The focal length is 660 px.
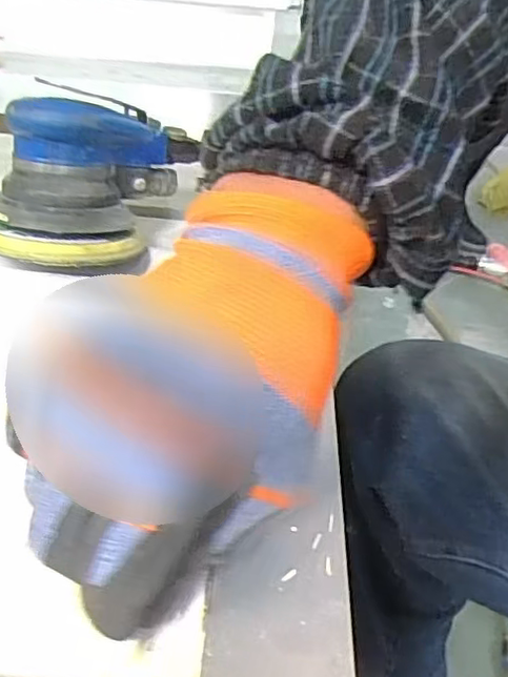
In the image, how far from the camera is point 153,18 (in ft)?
4.35

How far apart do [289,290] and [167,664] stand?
13.8cm

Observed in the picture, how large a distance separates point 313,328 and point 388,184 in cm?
5.2

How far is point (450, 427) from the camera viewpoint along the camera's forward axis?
44.7 centimetres

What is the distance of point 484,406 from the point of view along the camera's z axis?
1.465 feet

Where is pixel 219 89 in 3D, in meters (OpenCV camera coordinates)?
(-0.044, -0.315, 0.844)

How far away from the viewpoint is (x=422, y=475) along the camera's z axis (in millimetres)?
454

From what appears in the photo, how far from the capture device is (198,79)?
876 mm

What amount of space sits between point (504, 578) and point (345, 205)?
325 millimetres

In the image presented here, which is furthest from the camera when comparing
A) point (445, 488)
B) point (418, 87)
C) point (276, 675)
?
point (445, 488)

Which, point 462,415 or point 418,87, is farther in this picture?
point 462,415

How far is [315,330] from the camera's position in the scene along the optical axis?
21.5 centimetres

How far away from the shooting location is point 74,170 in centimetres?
41.6

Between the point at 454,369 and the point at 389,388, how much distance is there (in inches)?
1.81

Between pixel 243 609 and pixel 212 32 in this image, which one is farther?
pixel 212 32

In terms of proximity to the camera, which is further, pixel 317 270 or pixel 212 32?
pixel 212 32

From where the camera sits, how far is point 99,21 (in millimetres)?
1324

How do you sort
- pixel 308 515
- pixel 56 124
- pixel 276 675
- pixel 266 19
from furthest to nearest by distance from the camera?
pixel 266 19, pixel 56 124, pixel 308 515, pixel 276 675

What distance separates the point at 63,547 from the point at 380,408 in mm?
305

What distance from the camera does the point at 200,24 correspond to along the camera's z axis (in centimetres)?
134.8

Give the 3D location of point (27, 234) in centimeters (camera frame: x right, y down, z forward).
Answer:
(-14.0, -6.4, 40.5)

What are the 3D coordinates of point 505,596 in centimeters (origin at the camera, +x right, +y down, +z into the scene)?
(17.0, 17.5, 45.1)

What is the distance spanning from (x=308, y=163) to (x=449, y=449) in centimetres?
27.7
